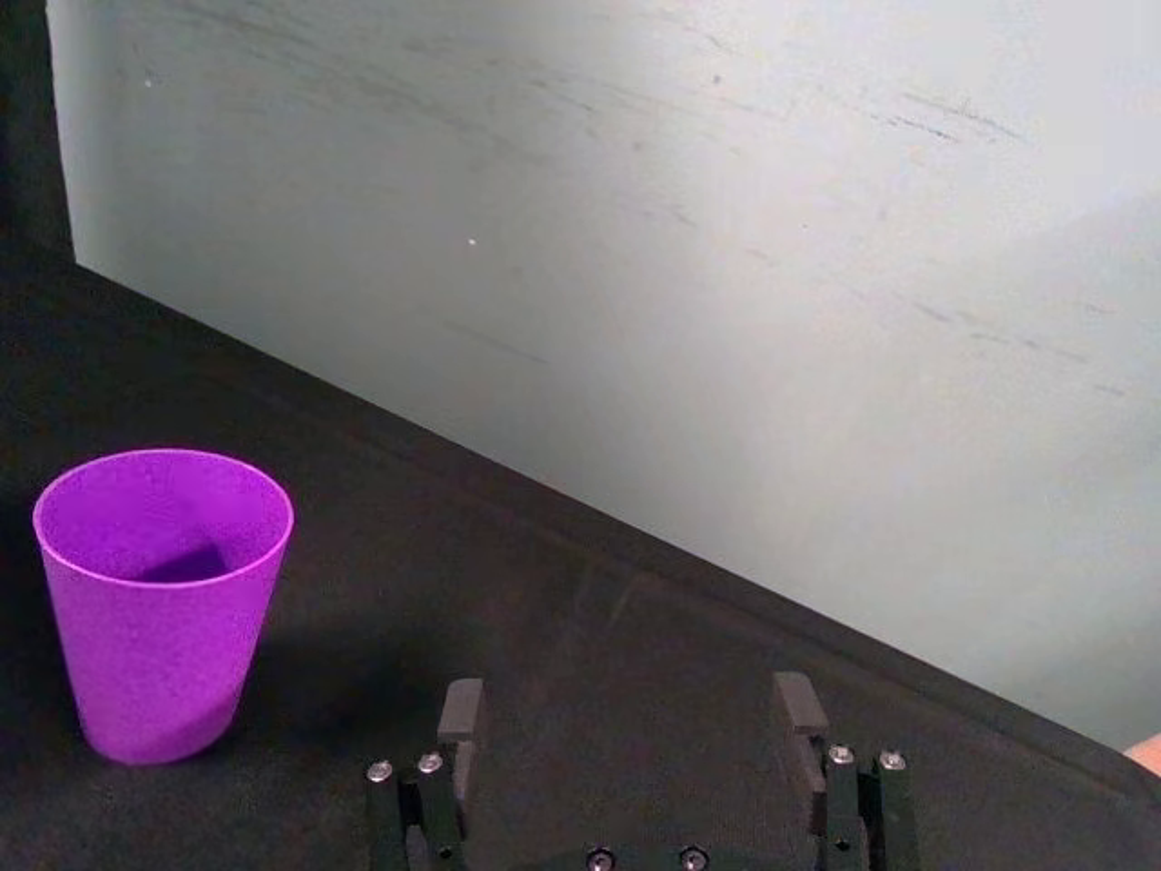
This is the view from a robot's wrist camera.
(1) What is the real-world size of the cup located at column 164, row 543 at its longest (mm)? No need to be exact. Just the number.
Solution: 95
(2) How far away does the cup located at column 164, row 543 sit from the point where this was shot (mm)? No need to be exact. Just the number.
Solution: 232
